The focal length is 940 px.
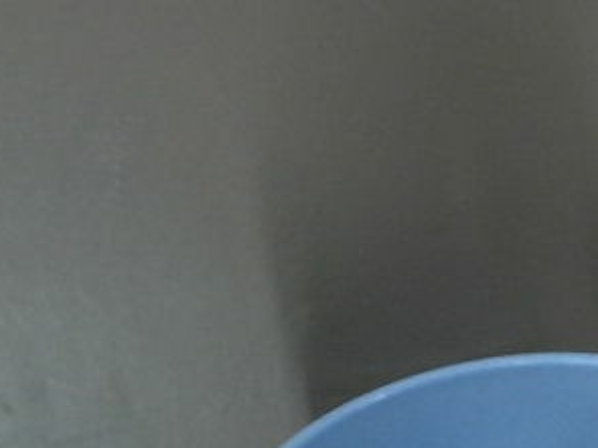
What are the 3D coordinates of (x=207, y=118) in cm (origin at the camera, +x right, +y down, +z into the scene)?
(-1.5, -1.8, 16.4)

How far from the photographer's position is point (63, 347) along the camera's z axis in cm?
17.2

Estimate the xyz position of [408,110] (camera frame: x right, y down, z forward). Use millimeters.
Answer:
(19, -20, 162)

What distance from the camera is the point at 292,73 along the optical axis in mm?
162

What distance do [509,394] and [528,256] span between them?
0.99 inches

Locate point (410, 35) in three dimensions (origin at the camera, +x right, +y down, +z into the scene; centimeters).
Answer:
(1.9, -3.2, 16.0)

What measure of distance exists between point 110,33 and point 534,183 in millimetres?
76

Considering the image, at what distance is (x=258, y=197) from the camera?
16.6cm

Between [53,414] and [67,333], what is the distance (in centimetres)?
1.5

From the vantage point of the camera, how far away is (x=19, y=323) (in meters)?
0.172

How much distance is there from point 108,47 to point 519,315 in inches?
3.33

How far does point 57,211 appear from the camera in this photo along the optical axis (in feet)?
0.551

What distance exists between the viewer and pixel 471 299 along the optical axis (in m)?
0.168

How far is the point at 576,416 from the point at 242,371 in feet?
0.196

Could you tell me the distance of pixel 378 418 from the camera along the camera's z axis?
0.158 meters

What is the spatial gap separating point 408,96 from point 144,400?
0.072 metres

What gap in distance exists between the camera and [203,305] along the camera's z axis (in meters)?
0.170

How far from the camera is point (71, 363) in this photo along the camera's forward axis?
173 millimetres
